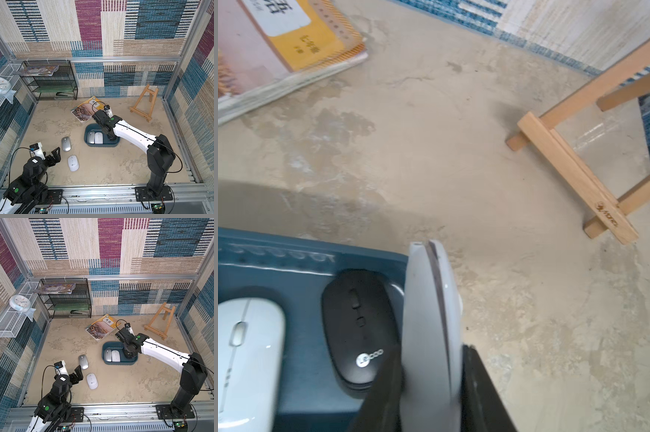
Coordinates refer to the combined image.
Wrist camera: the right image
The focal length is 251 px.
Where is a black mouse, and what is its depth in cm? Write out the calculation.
Position in the image: (357, 328)
Edge pixels: (326, 339), (396, 322)
Apparent size = √((396 - 326)² + (339 - 322)²) = 72 px
Actual size ≈ 5.8 cm
Distance = focal length × actual size / apparent size = 251 × 5.8 / 72 = 20.2 cm
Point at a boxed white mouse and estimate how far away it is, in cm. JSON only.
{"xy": [233, 356], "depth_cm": 18.1}
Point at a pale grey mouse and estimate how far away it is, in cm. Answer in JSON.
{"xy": [428, 308], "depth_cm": 8.4}
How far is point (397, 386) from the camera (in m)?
0.07
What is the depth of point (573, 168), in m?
0.29
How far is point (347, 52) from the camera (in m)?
0.28
